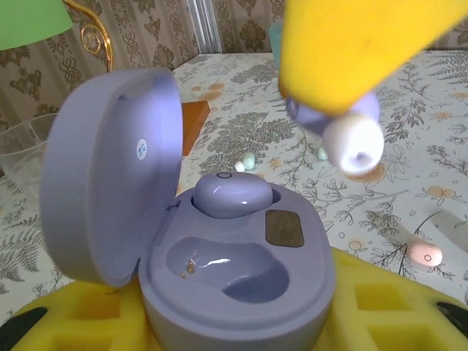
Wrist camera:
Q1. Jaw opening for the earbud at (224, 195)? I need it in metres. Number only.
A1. 0.012

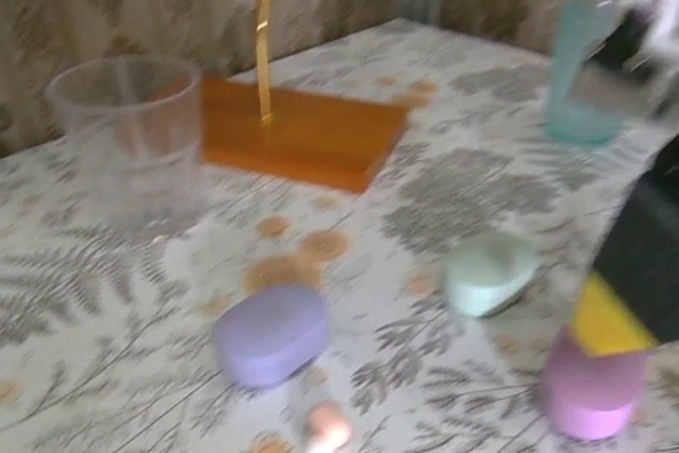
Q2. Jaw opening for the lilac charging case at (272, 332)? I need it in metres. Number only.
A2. 0.058

